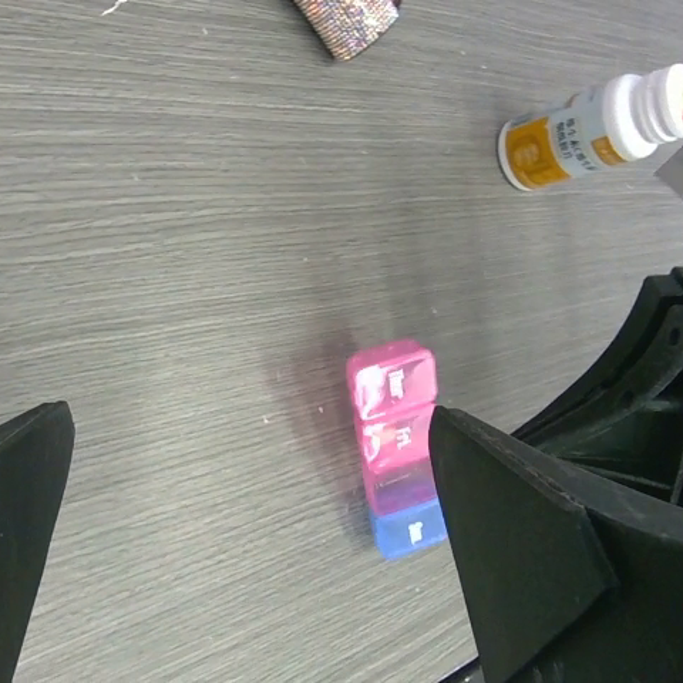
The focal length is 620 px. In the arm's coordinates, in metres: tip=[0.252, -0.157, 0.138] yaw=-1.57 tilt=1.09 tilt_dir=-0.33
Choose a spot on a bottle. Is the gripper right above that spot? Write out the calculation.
Bottle: pixel (601, 131)
Spot straight below the gripper: (87, 419)
Error right in the picture ≈ 0.272 m
Error up in the picture ≈ 0.167 m
Picture right, in the arm's axes = (cos(yaw), sin(yaw)) = (cos(-1.57), sin(-1.57)) = (0.001, -1.000)
Picture up, in the arm's axes = (-sin(yaw), cos(yaw)) = (1.000, 0.001)
Move = error right × picture right + error up × picture up = 0.272 × (0.001, -1.000) + 0.167 × (1.000, 0.001) = (0.167, -0.272) m
New position = tip + move = (0.252, -0.157) + (0.167, -0.272) = (0.419, -0.429) m
Length of the move = √(0.167² + (-0.272)²) = 0.319 m
Lined up (within 0.02 m)? 0.319 ≥ 0.02, so no
